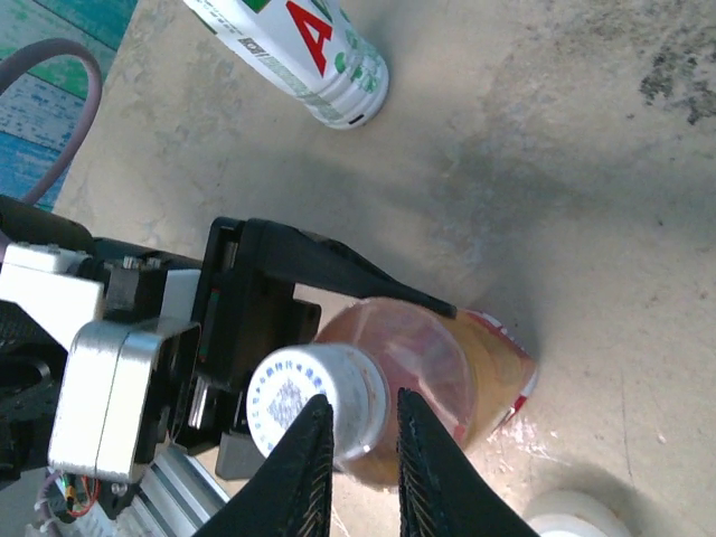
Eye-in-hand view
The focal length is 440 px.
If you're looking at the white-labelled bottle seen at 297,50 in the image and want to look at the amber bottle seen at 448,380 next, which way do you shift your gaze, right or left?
Right
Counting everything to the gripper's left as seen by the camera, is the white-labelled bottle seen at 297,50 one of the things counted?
Yes
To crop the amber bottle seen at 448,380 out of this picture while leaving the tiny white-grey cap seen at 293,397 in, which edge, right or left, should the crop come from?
Right
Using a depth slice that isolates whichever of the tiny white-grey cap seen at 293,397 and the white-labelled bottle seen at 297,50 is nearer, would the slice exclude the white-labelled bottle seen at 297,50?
Yes
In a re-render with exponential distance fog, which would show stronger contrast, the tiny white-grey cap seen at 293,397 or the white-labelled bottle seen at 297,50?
The tiny white-grey cap
